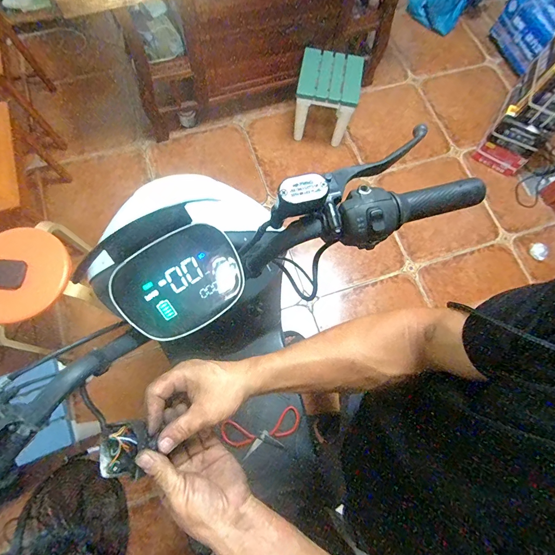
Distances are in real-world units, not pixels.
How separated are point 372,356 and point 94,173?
1.550 m

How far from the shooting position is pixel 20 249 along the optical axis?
93.2cm

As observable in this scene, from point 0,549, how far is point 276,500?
3.397ft

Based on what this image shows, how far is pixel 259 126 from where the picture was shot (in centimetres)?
157.7

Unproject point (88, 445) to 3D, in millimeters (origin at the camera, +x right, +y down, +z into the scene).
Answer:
(-623, 556, 1073)

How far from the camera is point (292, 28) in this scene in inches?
50.88

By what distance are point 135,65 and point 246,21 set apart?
469 mm

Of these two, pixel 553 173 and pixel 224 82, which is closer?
pixel 224 82

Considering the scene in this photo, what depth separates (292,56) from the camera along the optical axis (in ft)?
4.626

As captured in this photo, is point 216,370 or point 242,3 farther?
point 242,3

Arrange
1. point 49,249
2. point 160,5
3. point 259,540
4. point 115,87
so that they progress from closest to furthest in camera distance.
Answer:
point 259,540 → point 49,249 → point 160,5 → point 115,87

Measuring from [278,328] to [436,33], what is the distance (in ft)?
5.946

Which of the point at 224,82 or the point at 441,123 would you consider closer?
the point at 224,82

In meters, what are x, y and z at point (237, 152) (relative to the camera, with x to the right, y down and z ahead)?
(-0.188, -0.575, 1.536)

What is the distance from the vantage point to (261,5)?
3.856ft

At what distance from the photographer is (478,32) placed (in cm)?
179.4

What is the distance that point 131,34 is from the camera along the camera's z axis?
1.204 metres

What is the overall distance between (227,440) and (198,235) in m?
0.694

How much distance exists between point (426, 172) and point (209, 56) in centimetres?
107.4

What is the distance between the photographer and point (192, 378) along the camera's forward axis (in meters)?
0.354

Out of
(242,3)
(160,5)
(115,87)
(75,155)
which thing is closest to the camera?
(242,3)

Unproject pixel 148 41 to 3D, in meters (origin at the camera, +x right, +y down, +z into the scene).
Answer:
(-0.511, -0.927, 1.308)

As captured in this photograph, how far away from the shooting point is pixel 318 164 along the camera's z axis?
1.558 metres
